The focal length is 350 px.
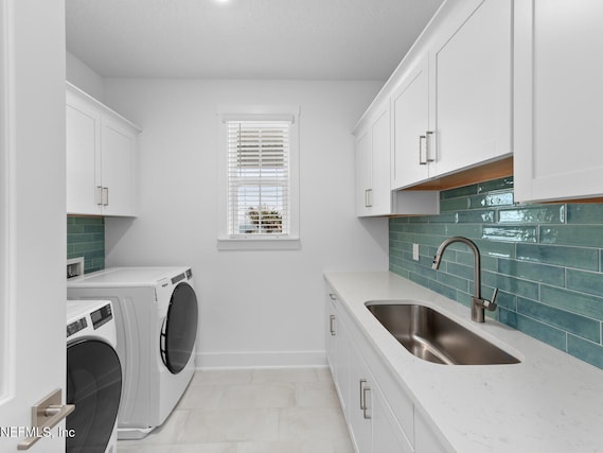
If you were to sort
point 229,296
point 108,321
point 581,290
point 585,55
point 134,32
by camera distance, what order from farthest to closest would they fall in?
point 229,296 → point 134,32 → point 108,321 → point 581,290 → point 585,55

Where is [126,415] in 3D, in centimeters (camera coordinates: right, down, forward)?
(-107, 116, 212)

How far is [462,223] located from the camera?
1.90 metres

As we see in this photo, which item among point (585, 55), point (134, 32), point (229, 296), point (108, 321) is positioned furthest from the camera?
point (229, 296)

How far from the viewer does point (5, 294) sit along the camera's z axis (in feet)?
1.91

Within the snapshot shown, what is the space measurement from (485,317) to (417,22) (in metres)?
1.79

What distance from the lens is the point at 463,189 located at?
1905 mm

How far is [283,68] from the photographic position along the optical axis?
2759mm

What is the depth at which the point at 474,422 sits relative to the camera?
2.55 ft

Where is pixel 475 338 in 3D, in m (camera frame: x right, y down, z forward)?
(0.72, 0.46, 1.45)

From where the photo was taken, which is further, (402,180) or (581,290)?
(402,180)

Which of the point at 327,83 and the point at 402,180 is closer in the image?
the point at 402,180

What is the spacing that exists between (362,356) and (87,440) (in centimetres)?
118

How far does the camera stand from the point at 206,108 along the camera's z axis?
2.96 m

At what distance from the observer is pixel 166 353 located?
2226 mm

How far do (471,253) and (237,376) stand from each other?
2069 millimetres

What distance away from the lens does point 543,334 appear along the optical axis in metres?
1.27

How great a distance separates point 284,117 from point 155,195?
1294 mm

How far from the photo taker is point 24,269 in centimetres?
63

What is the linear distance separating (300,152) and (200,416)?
2.14 m

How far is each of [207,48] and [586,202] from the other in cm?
238

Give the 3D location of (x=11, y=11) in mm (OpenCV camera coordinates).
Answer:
(-509, -377, 601)

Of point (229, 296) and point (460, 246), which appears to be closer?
point (460, 246)
